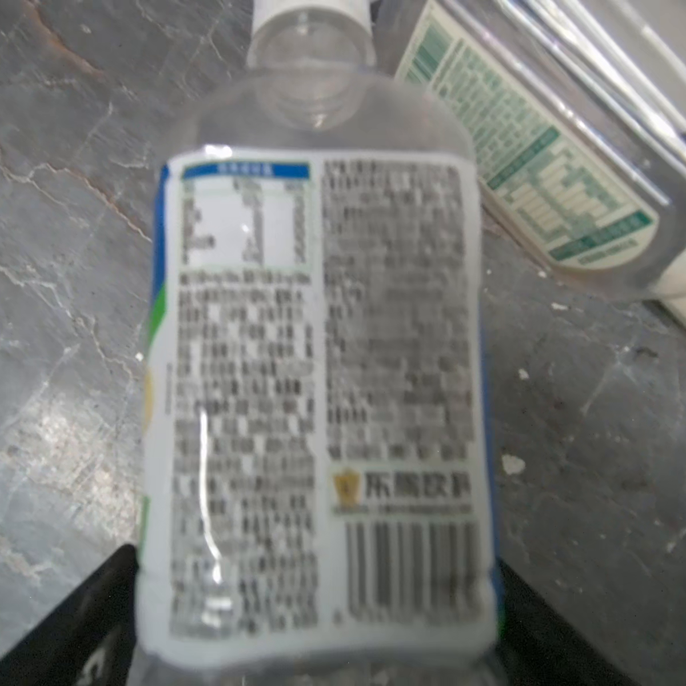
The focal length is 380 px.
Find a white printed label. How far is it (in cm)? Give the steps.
Position in the image: (561, 198)
Endpoints: (406, 49), (626, 262)
Size in the image = √((626 − 406)² + (262 − 49)²) = 306 px
Actual size ≈ 8.0 cm
Depth = focal length × actual size ÷ size in the image = 380 × 8.0 ÷ 306 = 9.9 cm
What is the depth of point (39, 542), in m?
0.110
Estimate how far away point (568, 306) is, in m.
0.131
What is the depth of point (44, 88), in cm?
12.6
